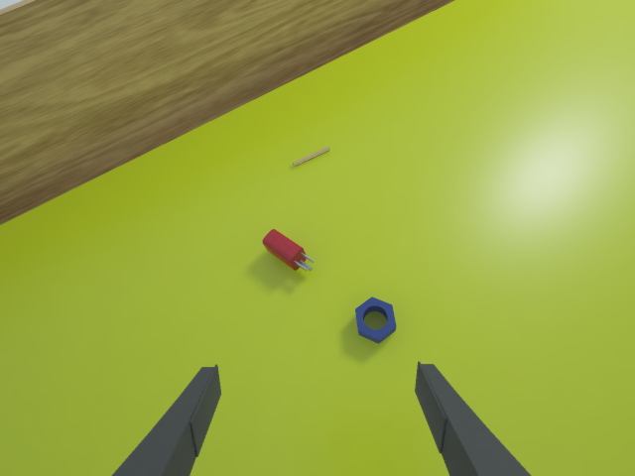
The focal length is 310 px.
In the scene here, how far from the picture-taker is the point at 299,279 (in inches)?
14.49

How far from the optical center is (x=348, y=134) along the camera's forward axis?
476 millimetres

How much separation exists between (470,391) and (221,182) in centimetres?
41.1

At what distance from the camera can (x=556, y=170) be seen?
385 millimetres

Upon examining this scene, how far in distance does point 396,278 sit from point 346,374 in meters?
0.117

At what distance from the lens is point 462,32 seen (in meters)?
0.559

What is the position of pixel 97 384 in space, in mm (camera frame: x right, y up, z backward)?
(-247, -165, -344)

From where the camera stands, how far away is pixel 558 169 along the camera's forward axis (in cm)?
38.5

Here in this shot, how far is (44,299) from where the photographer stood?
414mm

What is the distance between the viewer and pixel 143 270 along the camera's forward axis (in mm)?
411

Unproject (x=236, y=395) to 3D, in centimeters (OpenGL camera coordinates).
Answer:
(-8.3, -16.2, -31.5)

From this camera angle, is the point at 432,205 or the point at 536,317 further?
the point at 432,205

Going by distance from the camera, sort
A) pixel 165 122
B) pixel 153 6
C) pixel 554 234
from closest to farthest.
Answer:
pixel 554 234, pixel 153 6, pixel 165 122

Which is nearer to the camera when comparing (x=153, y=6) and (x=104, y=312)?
(x=104, y=312)

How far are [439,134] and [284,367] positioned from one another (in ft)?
1.241

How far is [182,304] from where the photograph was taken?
0.376 m

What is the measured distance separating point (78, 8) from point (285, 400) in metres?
0.560
